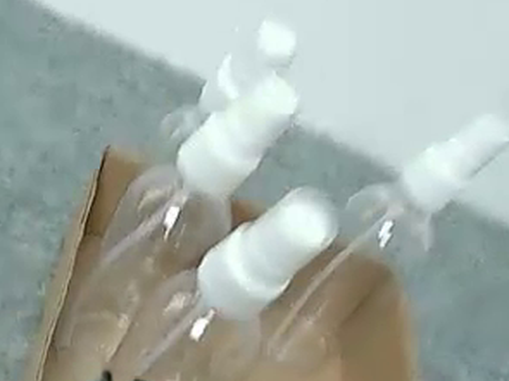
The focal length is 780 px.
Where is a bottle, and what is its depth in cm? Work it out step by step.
Pixel: (389, 218)
Edges: (269, 351), (490, 115)
Size in pixels = √((490 − 269)² + (351 − 115)²) = 323 px
Real size ≈ 16.9 cm
Distance = focal length × real size / size in pixels = 780 × 16.9 / 323 = 40.8 cm
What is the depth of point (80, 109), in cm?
49.7
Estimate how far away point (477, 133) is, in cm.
34.2
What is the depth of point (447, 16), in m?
0.544
